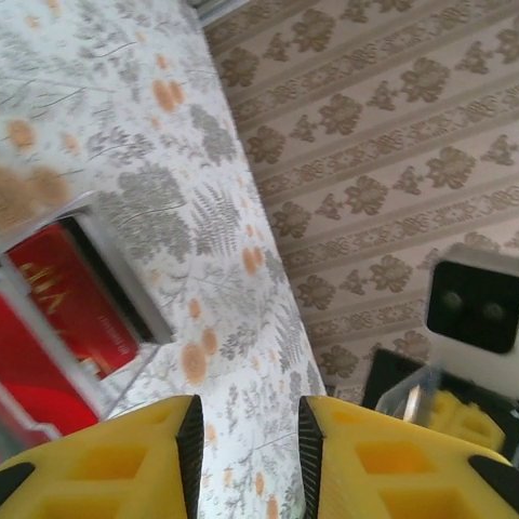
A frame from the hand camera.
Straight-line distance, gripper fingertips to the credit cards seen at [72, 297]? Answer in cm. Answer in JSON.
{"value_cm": 15.5}

